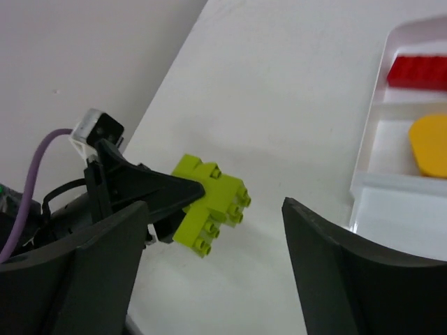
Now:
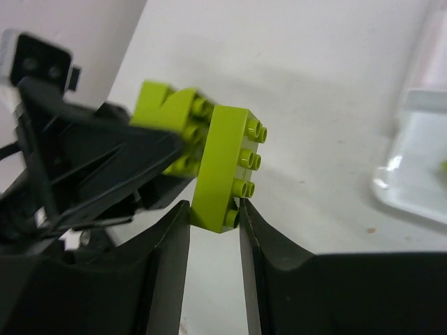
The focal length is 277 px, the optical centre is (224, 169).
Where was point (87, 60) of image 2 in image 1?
hidden
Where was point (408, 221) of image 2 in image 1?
hidden
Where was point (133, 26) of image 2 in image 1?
[140, 109]
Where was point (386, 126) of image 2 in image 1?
[346, 197]
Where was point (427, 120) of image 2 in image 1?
[373, 193]
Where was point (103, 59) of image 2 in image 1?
hidden
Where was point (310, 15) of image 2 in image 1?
[287, 115]
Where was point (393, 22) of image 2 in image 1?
[345, 125]
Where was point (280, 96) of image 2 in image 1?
[267, 173]
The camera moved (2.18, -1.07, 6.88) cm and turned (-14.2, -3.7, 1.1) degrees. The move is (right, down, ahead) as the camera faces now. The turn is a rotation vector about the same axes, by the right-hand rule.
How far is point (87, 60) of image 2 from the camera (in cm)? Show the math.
Same point in image 1: hidden, so can't triangulate
Depth ≈ 57.2 cm
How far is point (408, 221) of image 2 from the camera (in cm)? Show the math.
Same point in image 1: hidden, so can't triangulate
Depth ≈ 19.9 cm
